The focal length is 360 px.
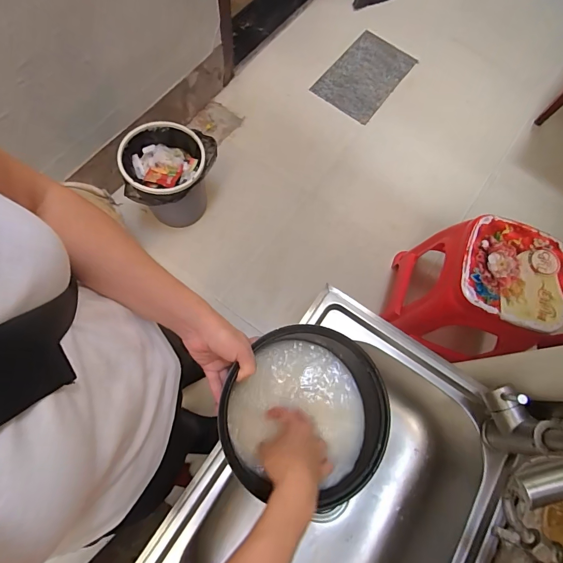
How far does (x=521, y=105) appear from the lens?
1544mm

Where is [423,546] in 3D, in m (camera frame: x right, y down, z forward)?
(0.249, 0.463, 0.633)

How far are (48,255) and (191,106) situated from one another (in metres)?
1.395

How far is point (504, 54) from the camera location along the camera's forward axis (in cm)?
164.6

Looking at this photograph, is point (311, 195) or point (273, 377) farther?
point (311, 195)

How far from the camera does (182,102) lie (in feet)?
4.549

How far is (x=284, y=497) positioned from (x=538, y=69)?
6.738ft

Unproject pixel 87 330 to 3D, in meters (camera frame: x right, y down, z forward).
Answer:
(-0.163, 0.041, 0.303)

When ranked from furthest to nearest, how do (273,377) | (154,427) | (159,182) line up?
(159,182)
(273,377)
(154,427)

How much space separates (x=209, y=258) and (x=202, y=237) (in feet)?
0.309

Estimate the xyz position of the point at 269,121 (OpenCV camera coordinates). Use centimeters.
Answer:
(-5.1, -67.7, 152.8)

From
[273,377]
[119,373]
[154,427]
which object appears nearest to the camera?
[119,373]

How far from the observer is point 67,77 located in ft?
3.179

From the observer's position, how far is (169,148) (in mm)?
1205

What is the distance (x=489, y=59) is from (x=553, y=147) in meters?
0.500

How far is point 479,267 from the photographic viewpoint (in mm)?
906

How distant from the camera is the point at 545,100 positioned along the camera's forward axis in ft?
4.983

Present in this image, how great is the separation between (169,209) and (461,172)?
1151mm

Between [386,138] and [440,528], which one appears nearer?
[440,528]

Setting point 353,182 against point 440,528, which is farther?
point 353,182

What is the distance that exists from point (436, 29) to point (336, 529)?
1.952m

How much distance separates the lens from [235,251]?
54.37 inches

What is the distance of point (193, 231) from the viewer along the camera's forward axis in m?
1.373
